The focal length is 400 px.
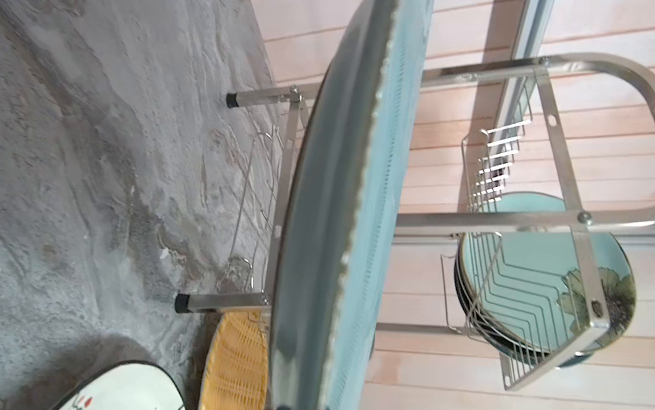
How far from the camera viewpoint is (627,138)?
776 millimetres

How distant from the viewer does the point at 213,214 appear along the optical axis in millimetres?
408

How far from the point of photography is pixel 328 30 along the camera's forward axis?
606mm

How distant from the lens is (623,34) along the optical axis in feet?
2.01

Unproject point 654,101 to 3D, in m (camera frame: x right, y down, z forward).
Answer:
(0.271, -0.081, 0.359)

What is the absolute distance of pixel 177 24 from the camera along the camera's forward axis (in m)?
0.34

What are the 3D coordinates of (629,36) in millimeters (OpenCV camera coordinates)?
(433, -228, 618)

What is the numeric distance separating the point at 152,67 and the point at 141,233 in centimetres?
12.3

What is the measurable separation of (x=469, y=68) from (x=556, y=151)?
0.11 metres

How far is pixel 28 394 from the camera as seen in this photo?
0.637 feet

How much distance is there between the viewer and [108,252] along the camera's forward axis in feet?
0.84

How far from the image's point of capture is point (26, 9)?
197mm

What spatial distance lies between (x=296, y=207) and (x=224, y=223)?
366 mm

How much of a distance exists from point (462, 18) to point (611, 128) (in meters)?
0.37

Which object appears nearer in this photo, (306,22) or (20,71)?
(20,71)

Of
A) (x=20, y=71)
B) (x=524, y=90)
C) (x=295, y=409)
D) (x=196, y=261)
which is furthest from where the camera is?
(x=524, y=90)

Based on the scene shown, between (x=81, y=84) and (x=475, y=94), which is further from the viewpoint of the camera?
(x=475, y=94)

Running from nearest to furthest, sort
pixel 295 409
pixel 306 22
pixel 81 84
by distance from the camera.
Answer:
pixel 295 409 → pixel 81 84 → pixel 306 22

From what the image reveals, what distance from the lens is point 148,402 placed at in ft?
0.90

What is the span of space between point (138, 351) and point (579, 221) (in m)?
0.34

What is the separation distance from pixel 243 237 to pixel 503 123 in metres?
0.48

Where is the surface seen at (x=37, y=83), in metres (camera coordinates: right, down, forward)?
(-0.157, -0.061, 0.202)

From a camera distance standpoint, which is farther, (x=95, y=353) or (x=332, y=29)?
(x=332, y=29)
